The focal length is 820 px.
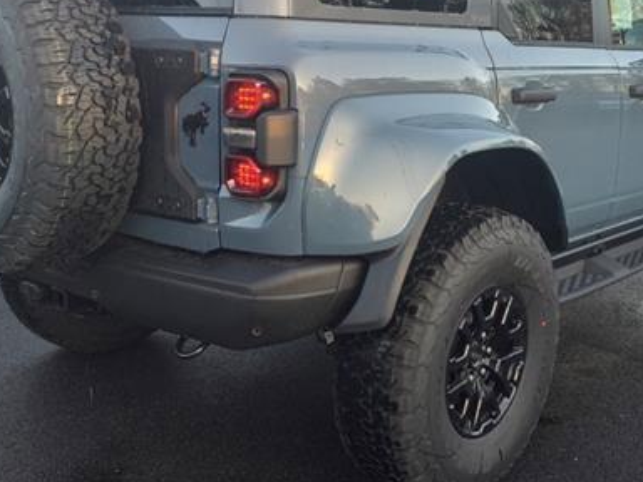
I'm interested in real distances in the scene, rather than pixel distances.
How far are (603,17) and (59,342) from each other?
2.87 meters

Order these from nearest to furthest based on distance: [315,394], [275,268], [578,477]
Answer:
1. [275,268]
2. [578,477]
3. [315,394]

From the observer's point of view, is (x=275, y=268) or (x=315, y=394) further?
(x=315, y=394)

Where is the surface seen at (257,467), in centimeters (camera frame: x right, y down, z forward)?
(-23, 81, 301)

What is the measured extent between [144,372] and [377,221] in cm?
192

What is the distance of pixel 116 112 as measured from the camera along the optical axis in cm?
223

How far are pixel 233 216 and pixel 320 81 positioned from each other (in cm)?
45

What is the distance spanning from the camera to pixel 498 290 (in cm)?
277

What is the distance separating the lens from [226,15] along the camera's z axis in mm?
2292

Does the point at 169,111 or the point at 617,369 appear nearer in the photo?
the point at 169,111

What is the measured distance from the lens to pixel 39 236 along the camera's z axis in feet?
7.44

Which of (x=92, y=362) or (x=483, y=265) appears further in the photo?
(x=92, y=362)

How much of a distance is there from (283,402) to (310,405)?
4.6 inches

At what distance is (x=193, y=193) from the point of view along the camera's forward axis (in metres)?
2.35

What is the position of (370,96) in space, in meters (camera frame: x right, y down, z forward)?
(0.14, -0.42, 2.37)

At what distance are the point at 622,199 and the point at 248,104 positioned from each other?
2189 millimetres

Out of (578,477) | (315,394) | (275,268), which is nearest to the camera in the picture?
(275,268)

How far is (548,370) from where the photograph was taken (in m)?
2.99

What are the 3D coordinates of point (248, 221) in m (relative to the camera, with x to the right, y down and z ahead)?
(-0.20, -0.05, 2.28)

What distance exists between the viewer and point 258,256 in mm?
2300

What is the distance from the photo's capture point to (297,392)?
3.63m

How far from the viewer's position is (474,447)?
2712 mm

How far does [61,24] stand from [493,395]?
184 cm
